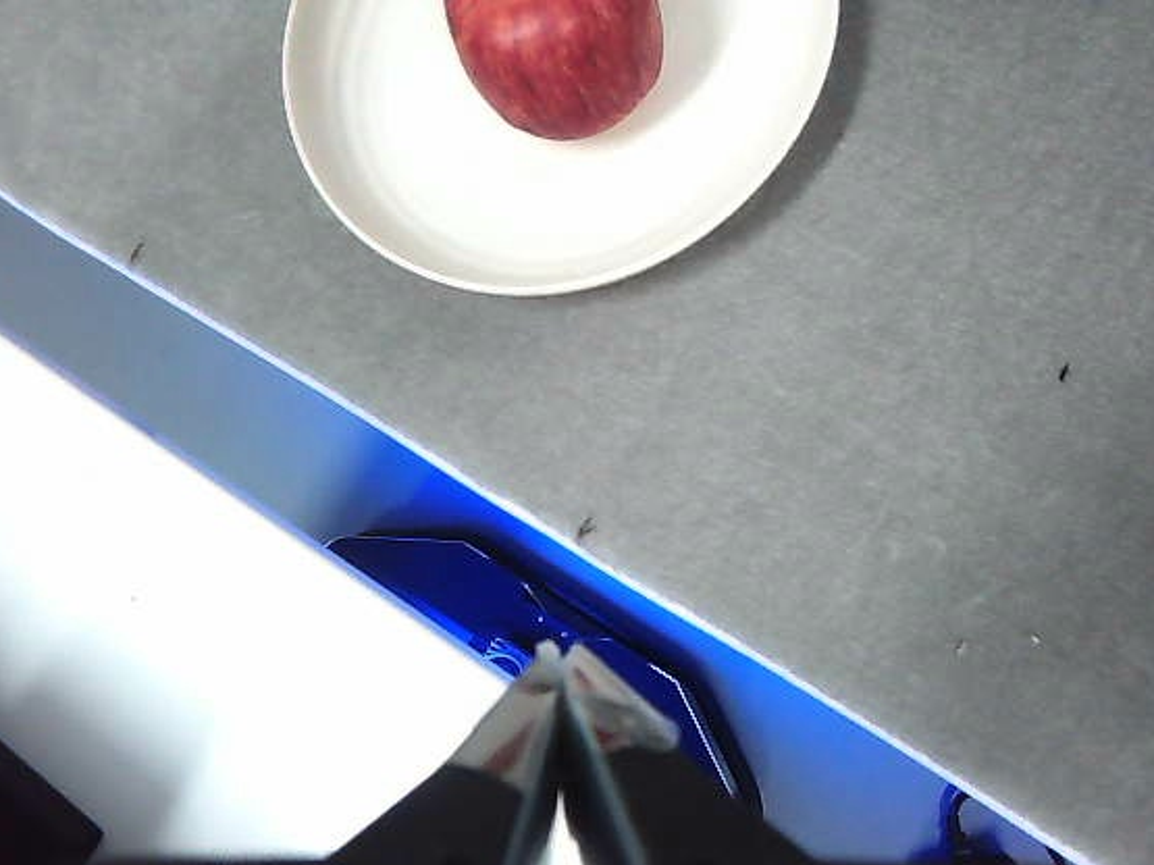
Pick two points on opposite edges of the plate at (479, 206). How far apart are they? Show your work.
True size ≈ 18.5 cm
Edges: (296, 147), (789, 147)
Size in the image = 789 - 296 = 493 px
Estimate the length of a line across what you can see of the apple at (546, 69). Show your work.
True size ≈ 6.6 cm
Edges: (466, 69), (660, 69)
Size in the image = 660 - 466 = 194 px
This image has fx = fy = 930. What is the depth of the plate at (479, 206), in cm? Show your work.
Distance from the camera = focal length · true size / size in the image = 930 · 18.5 / 493 = 34.9 cm
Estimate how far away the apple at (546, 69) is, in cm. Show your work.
Distance from the camera = focal length · true size / size in the image = 930 · 6.6 / 194 = 31.6 cm
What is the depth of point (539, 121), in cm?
32.1
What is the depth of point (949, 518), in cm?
30.8
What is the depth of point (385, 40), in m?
0.376
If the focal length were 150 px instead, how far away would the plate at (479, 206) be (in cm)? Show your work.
Distance from the camera = focal length · true size / size in the image = 150 · 18.5 / 493 = 5.6 cm
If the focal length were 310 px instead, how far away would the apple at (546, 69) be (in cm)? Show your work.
Distance from the camera = focal length · true size / size in the image = 310 · 6.6 / 194 = 10.5 cm
